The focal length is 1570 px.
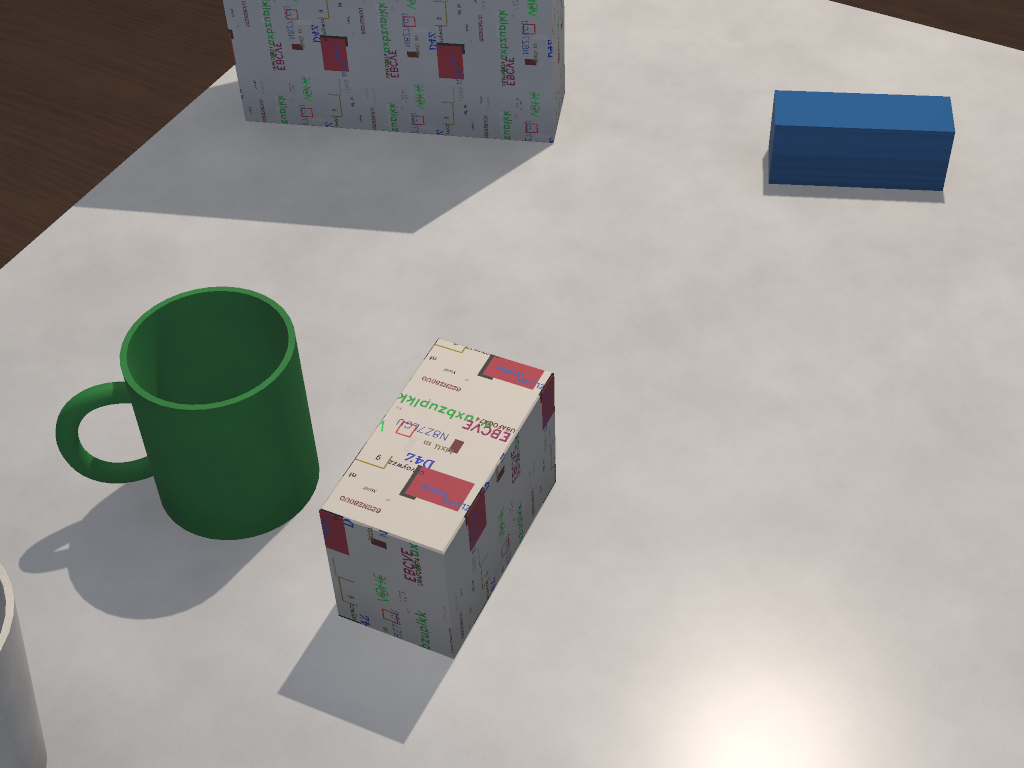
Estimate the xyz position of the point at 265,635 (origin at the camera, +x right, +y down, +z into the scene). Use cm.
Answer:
(-10.9, 11.1, 69.6)

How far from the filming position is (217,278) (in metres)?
0.861

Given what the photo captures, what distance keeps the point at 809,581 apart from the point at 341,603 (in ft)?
0.688

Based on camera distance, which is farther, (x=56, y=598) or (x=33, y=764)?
(x=56, y=598)

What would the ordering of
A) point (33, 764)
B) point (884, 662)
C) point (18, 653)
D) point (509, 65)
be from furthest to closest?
1. point (509, 65)
2. point (884, 662)
3. point (33, 764)
4. point (18, 653)

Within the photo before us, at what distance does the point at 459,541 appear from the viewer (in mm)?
643

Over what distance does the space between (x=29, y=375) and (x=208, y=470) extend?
0.553 feet

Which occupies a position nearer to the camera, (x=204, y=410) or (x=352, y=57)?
(x=204, y=410)

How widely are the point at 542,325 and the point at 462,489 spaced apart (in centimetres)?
19.4

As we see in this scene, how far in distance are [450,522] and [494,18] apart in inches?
13.90

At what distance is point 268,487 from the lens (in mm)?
717

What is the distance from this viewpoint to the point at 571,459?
0.762 metres

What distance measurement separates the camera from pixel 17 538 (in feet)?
2.423

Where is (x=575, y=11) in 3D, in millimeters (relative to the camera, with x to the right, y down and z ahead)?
(42, -245, 1032)

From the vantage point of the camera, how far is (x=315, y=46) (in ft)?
2.987

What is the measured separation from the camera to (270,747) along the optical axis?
656mm

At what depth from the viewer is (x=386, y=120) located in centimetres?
94.1
